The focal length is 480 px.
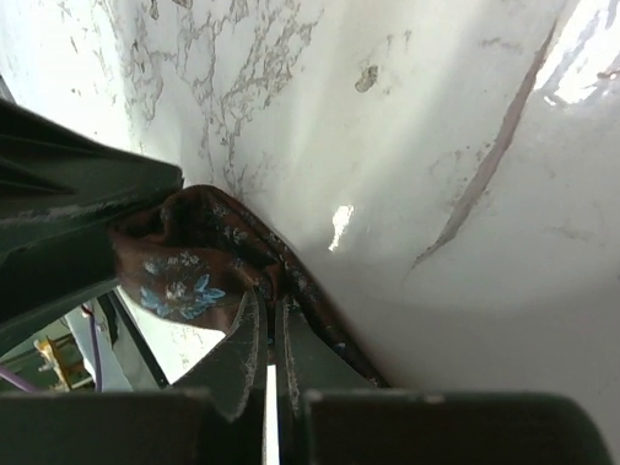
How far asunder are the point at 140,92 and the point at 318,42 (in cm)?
12.5

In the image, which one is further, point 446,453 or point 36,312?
point 36,312

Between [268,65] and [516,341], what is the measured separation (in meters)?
0.086

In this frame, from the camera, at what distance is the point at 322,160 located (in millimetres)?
119

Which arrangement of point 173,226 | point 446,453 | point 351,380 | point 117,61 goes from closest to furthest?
point 446,453 < point 351,380 < point 173,226 < point 117,61

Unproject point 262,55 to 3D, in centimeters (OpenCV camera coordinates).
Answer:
(-1.2, -4.6, 12.4)

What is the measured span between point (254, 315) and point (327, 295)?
26 millimetres

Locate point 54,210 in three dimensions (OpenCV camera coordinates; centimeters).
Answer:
(-7.5, -0.6, 13.5)

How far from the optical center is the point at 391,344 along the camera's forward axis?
0.399 ft

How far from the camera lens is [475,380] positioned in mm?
102

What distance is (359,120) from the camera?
104 mm

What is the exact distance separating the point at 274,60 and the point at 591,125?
0.250 feet

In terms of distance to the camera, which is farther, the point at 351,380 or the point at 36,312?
the point at 36,312

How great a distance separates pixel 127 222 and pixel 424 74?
4.27 inches

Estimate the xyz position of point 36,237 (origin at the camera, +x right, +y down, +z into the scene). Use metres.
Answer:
(-0.079, 0.001, 0.133)

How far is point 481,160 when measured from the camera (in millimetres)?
84

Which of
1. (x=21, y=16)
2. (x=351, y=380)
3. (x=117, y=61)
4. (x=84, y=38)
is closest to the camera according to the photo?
(x=351, y=380)

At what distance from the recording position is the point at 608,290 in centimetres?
7.4

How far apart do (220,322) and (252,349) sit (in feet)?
0.189

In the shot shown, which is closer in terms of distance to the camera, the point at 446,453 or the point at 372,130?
the point at 446,453

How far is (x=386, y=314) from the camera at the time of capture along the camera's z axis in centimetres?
11.9

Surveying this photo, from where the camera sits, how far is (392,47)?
0.297 feet

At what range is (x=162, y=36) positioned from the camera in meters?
0.167
